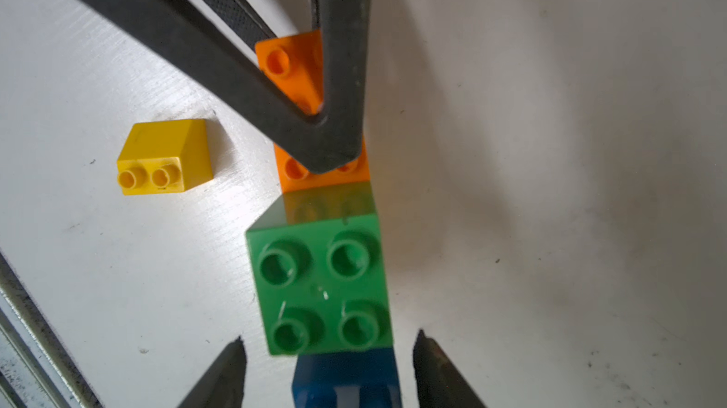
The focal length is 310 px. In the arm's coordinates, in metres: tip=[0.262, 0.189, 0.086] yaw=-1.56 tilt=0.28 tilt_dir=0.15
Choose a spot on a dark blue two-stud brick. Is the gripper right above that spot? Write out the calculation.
Dark blue two-stud brick: at (347, 391)
Where the gripper would land: (323, 362)
Offset right in the picture ~ 0.007 m
Offset up in the picture ~ -0.003 m
Picture right, in the arm's axes = (cos(yaw), sin(yaw)) = (cos(-1.56), sin(-1.56)) = (0.011, -1.000)
Picture up, in the arm's axes = (-sin(yaw), cos(yaw)) = (1.000, 0.011)
Move = offset right * picture right + offset up * picture up = 0.007 * (0.011, -1.000) + (-0.003) * (1.000, 0.011) = (-0.003, -0.007) m
Target = tip + move = (0.262, 0.189) + (-0.003, -0.007) = (0.259, 0.182) m
Distance to move = sqrt((-0.003)**2 + (-0.007)**2) = 0.008 m
Lined up (within 0.02 m)? 0.008 < 0.02, so yes
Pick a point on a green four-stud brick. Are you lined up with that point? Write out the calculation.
Green four-stud brick: at (320, 287)
Where the gripper would land: (323, 362)
Offset right in the picture ~ -0.001 m
Offset up in the picture ~ 0.030 m
Picture right, in the arm's axes = (cos(yaw), sin(yaw)) = (cos(-1.56), sin(-1.56)) = (0.011, -1.000)
Picture up, in the arm's axes = (-sin(yaw), cos(yaw)) = (1.000, 0.011)
Move = offset right * picture right + offset up * picture up = -0.001 * (0.011, -1.000) + 0.030 * (1.000, 0.011) = (0.030, 0.001) m
Target = tip + move = (0.262, 0.189) + (0.030, 0.001) = (0.292, 0.190) m
Distance to move = sqrt(0.030**2 + 0.001**2) = 0.030 m
Lined up (within 0.02 m)? 0.030 >= 0.02, so no
